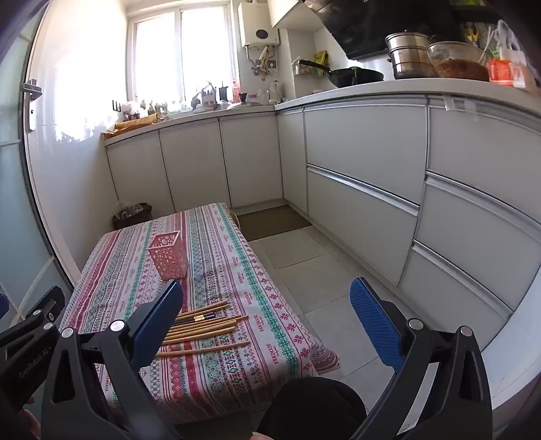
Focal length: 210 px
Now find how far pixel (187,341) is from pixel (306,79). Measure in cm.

Close to 187.8 centimetres.

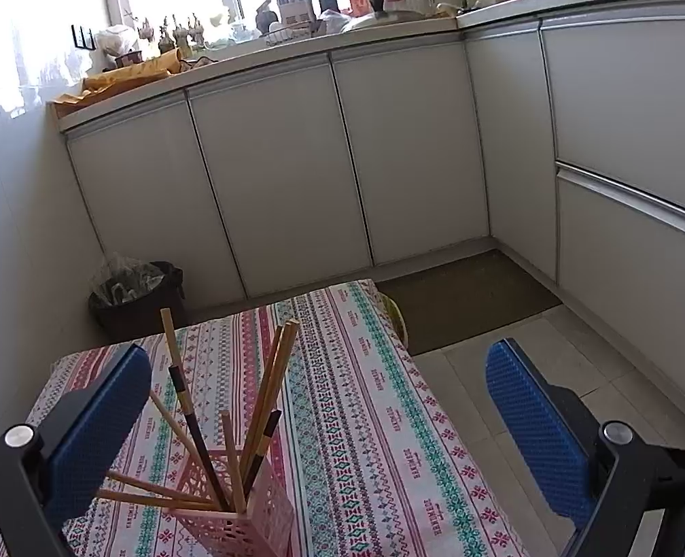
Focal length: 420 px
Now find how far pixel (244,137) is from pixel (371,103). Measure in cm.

Close to 36.1 centimetres.

